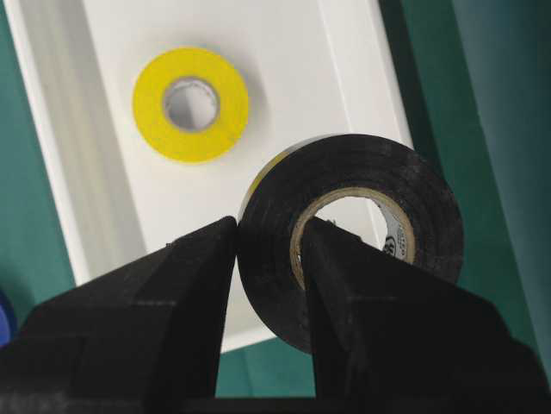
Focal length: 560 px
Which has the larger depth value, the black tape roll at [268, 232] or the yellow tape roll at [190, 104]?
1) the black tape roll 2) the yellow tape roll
2
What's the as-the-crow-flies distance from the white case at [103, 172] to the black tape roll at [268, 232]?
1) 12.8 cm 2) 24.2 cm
2
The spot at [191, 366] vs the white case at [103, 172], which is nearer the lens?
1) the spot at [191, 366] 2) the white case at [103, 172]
1
